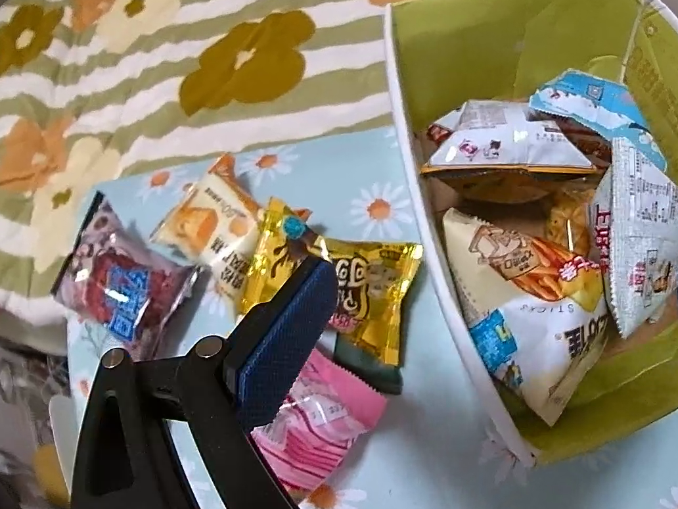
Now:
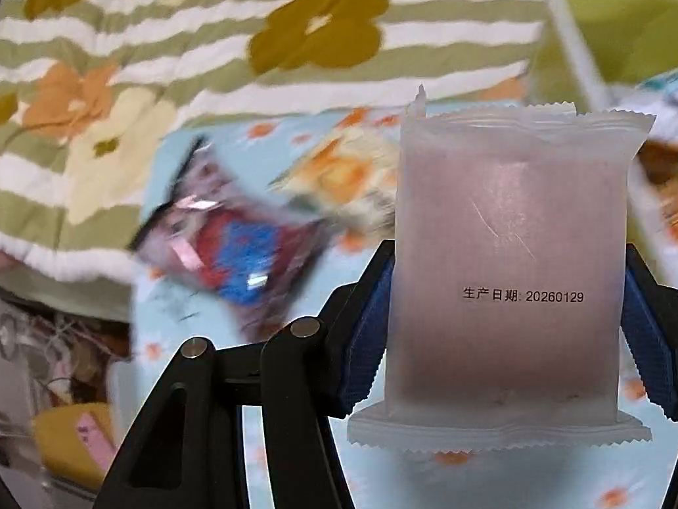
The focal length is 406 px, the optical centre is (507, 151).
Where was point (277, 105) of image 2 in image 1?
[202, 146]
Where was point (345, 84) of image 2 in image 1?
[266, 118]
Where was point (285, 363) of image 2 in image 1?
on the gripper
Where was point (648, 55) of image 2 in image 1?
[539, 56]
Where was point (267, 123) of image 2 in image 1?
[166, 171]
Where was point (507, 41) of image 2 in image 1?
hidden
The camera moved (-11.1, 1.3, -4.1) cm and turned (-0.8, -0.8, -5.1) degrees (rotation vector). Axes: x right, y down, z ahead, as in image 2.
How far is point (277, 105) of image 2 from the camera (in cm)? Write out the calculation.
In image 1: (202, 146)
Lens distortion: too large to triangulate
Estimated depth ≈ 54.4 cm
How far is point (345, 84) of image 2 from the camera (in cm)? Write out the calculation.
In image 1: (266, 118)
Lens distortion: too large to triangulate
Estimated depth ≈ 60.9 cm
